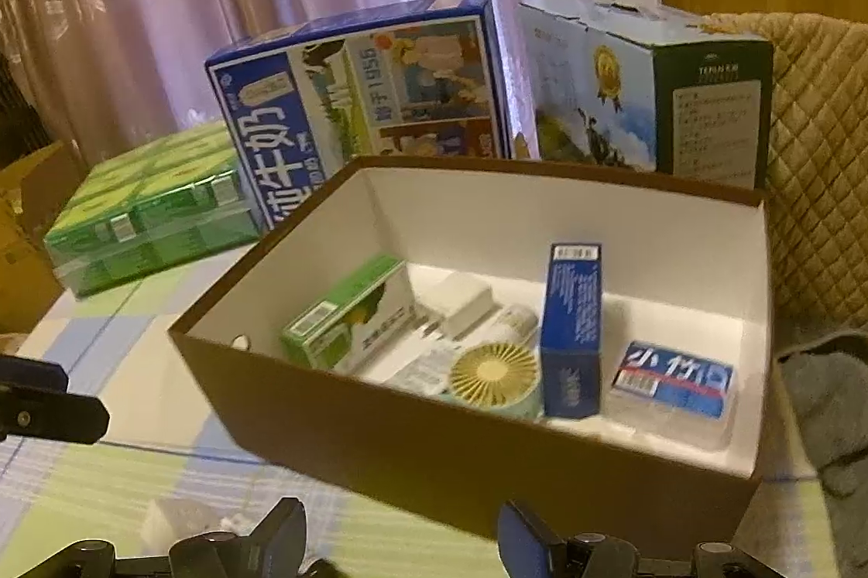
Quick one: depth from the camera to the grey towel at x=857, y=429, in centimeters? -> 51.2 cm
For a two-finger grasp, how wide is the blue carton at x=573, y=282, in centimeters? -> 3.8 cm
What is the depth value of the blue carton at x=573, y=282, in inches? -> 15.1 in
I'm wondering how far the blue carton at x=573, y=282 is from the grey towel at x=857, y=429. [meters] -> 0.443 m
